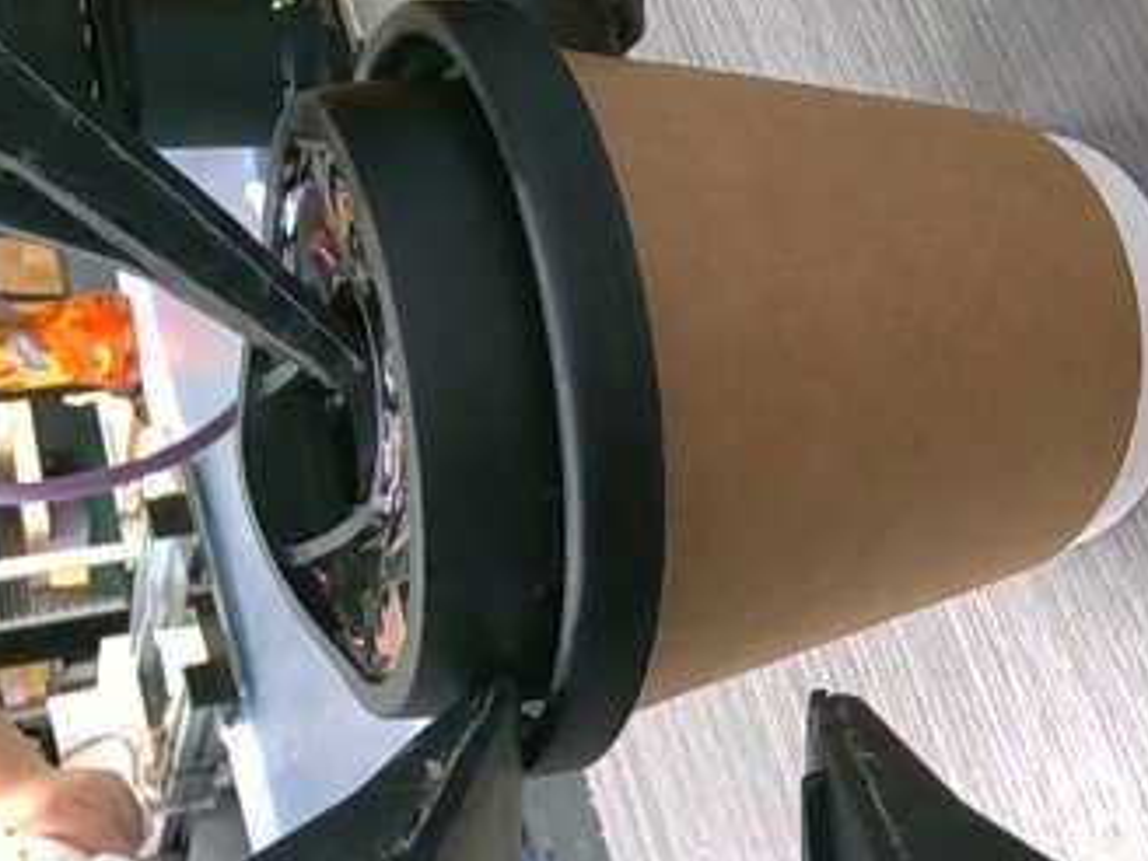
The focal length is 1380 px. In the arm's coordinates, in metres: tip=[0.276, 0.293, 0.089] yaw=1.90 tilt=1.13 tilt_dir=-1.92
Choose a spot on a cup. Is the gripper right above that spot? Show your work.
Cup: pixel (834, 355)
Going straight down, the gripper lands at: (707, 712)
Gap right in the picture ≈ 0.006 m
Gap up in the picture ≈ 0.040 m
Picture right, in the arm's axes = (cos(yaw), sin(yaw)) = (cos(1.90), sin(1.90)) = (-0.323, 0.946)
Picture up, in the arm's axes = (-sin(yaw), cos(yaw)) = (-0.946, -0.323)
Move = gap right × picture right + gap up × picture up = 0.006 × (-0.323, 0.946) + 0.040 × (-0.946, -0.323) = (-0.040, -0.007) m
New position = tip + move = (0.276, 0.293) + (-0.040, -0.007) = (0.236, 0.286) m
Distance to move = √((-0.040)² + (-0.007)²) = 0.041 m
Lined up (within 0.02 m)? 0.041 ≥ 0.02, so no
